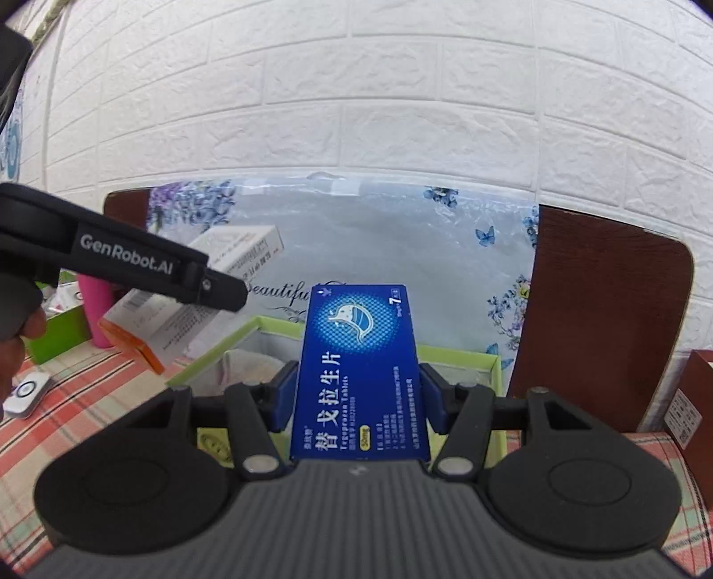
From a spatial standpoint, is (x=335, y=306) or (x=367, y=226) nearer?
(x=335, y=306)

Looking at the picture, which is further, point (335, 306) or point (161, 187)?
point (161, 187)

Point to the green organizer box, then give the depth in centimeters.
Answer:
(249, 339), 36.9 centimeters

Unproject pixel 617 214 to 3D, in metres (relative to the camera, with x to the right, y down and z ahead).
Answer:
(0.269, -0.076, 0.257)

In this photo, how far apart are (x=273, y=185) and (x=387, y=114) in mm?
142

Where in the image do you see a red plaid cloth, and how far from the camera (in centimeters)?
[89,384], 34.6 centimeters

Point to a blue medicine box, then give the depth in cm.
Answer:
(361,369), 13.4 cm

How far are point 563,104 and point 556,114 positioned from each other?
14 millimetres

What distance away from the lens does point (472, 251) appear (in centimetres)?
29.6

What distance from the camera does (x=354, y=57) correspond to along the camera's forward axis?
0.290m

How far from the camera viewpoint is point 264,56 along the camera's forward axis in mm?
314

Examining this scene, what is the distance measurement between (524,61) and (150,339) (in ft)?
1.244

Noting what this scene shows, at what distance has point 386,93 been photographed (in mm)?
295

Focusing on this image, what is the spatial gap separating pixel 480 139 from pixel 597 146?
0.128m

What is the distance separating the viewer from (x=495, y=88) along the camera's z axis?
26.2 cm

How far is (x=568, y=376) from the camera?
0.979ft

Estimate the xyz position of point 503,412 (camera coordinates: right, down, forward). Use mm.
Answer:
(42, 36, 84)

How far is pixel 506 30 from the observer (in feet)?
0.769

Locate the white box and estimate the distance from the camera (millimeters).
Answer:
(231, 249), 189 millimeters

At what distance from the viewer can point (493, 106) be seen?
0.881 ft

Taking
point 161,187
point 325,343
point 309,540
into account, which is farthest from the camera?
point 161,187
